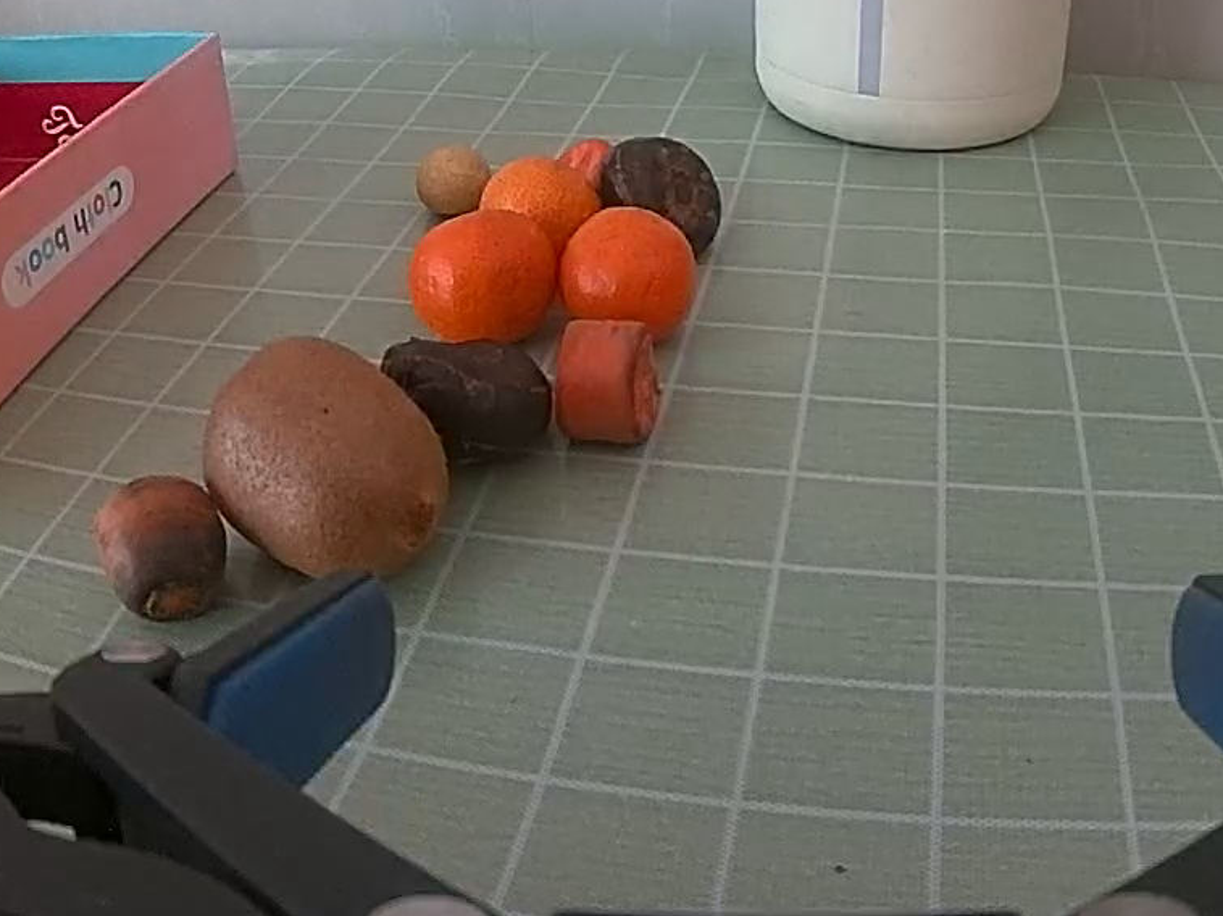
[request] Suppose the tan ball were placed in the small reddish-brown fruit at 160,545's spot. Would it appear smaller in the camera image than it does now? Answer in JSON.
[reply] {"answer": "no"}
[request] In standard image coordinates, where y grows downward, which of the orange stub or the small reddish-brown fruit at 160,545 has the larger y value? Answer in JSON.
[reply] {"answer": "the small reddish-brown fruit"}
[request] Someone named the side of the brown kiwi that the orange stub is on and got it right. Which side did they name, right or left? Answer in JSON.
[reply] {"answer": "right"}
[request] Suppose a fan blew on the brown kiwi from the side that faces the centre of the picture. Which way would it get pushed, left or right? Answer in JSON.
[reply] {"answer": "left"}
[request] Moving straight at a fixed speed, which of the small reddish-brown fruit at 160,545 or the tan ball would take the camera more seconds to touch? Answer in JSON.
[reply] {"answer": "the tan ball"}
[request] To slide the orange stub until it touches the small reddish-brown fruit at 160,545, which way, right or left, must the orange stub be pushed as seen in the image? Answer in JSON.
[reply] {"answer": "left"}
